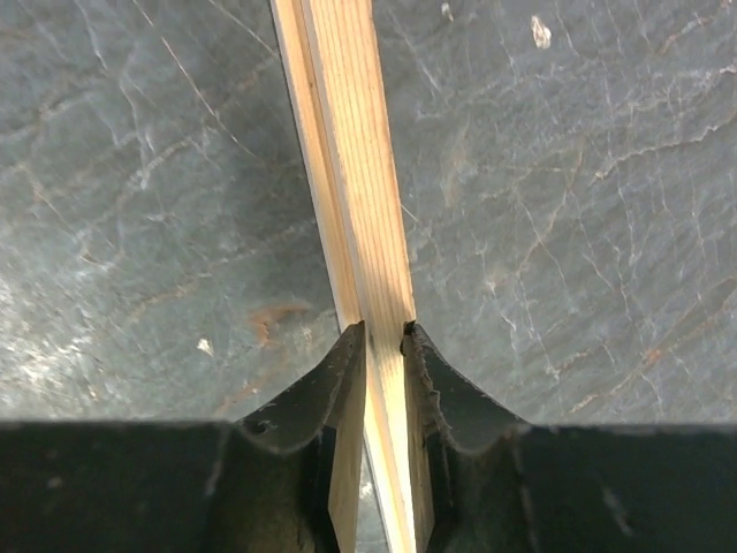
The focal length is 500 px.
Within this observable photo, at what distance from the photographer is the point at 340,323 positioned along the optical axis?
0.166 meters

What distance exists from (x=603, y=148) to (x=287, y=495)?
177 millimetres

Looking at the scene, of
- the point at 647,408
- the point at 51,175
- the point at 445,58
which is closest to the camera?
the point at 51,175

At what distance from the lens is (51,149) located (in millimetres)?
123

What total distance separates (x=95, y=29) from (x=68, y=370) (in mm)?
89

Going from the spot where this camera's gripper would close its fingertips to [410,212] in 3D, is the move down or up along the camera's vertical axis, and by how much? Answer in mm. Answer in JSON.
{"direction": "up", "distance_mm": 38}

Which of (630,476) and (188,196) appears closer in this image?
(630,476)

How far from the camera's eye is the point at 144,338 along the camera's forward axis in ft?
0.479

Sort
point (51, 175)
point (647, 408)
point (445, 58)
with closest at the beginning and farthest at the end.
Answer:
point (51, 175) < point (445, 58) < point (647, 408)

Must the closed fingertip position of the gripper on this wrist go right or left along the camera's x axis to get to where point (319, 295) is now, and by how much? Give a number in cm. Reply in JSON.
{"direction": "left", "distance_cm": 2.0}

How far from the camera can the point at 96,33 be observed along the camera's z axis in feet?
0.390

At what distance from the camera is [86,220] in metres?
0.131

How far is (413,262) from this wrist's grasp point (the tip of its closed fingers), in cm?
3.1

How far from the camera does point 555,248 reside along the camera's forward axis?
0.187 metres

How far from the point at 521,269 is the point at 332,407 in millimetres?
121

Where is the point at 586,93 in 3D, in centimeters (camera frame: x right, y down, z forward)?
(7.6, -6.3, 16.9)

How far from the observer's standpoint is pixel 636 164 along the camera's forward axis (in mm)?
187

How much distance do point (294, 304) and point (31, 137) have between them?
0.080 m

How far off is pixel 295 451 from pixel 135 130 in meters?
0.113

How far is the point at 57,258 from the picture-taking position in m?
0.132

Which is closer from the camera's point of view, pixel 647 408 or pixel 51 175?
pixel 51 175

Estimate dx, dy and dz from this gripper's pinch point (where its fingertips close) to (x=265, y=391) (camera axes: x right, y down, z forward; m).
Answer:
(-0.038, 0.020, 0.016)

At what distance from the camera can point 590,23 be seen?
16.1cm

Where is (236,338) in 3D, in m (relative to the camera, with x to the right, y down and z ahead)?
(-0.040, 0.019, 0.155)

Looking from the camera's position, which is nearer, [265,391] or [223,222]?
[223,222]

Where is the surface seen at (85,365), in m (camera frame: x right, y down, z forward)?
(-0.080, 0.025, 0.143)
